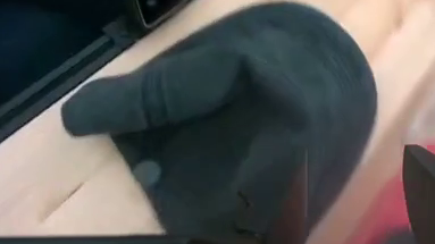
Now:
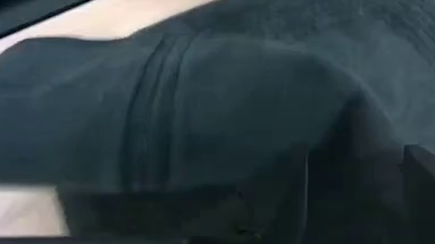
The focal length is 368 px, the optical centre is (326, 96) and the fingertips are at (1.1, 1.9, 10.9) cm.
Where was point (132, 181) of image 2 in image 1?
[152, 122]
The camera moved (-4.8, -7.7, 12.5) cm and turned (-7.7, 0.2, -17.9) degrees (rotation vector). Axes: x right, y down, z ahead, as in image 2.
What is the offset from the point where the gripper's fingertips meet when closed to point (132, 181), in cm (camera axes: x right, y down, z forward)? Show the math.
In image 1: (152, 122)
Lens distortion: small
Without the rotation = (152, 122) rotated by (7.7, -0.2, 17.9) degrees = (157, 18)
Disparity in y = 18 - 181 = -163 px
Pixels from centre = 18 - 96 = -78 px
Depth = (focal length * move down - pixels from centre * move ahead) / disparity = (368 * (-7.7) - (-78) * 12.5) / (-163) = (-2833.6 - (-975)) / (-163) = -1858.6 / (-163) = 11.4 cm
Right of the camera = (x - centre x) * depth / focal length = (132 - 326) * 11.4 / 368 = -6.0 cm
Down from the camera = (y - centre y) * depth / focal length = (181 - 96) * 11.4 / 368 = 2.6 cm
From the fingertips = (right, down, depth) - fingertips = (-6.0, 2.6, 11.4) - (1.1, 1.9, 10.9) = (-7.1, 0.7, 0.5) cm
Between the fingers? no
